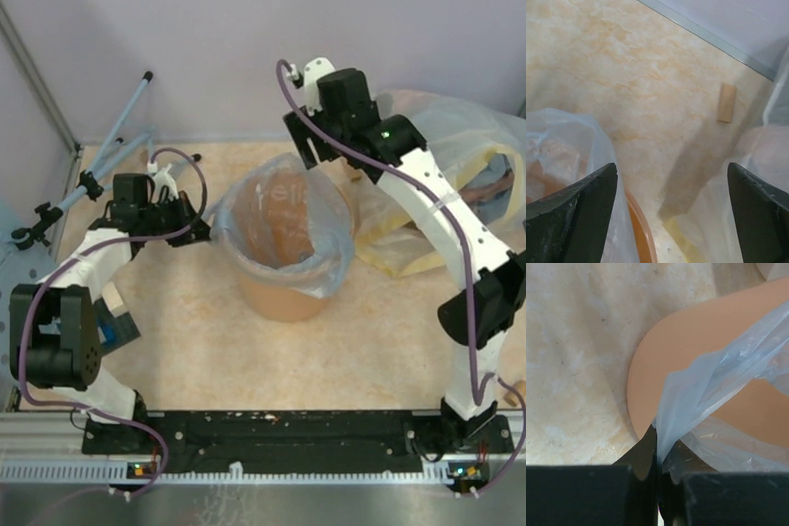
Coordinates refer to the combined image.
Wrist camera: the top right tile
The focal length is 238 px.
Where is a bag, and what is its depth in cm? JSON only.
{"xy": [527, 148], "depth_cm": 16.8}
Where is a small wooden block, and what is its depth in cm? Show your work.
Pixel: (726, 102)
Edges: (723, 122), (729, 84)
Apparent size = √((729 - 723)² + (122 - 84)²) = 38 px
Real size ≈ 8.1 cm
Distance from the camera = focal length · real size / apparent size = 238 · 8.1 / 38 = 50.7 cm
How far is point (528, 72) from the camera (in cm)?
40.9
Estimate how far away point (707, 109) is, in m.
0.475
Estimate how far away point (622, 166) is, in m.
0.426
